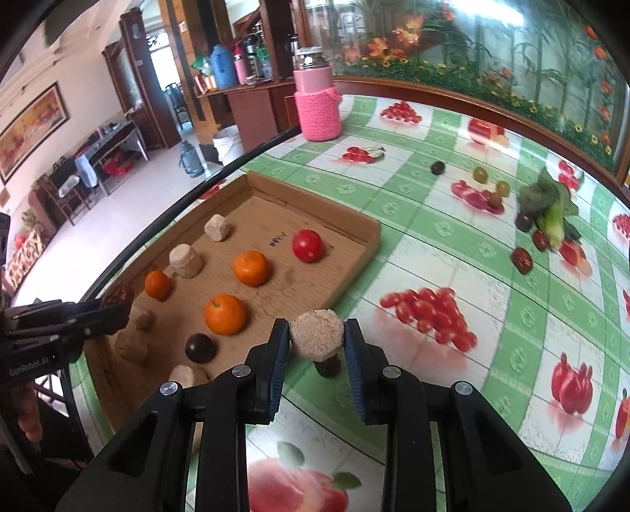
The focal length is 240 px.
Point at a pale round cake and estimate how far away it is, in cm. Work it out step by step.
Location: (316, 334)
Edge pixels: (317, 309), (317, 361)
Size in pixels = 361 − 309 = 52 px
Actual size ≈ 2.5 cm
Depth = focal length × actual size / size in pixels = 240 × 2.5 / 52 = 11.5 cm
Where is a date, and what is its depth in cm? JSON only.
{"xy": [118, 296], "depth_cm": 13.9}
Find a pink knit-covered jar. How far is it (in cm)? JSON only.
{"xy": [317, 104], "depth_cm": 35.3}
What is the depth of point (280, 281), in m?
0.225
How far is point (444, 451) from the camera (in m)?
0.049
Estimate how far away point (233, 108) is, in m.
1.355
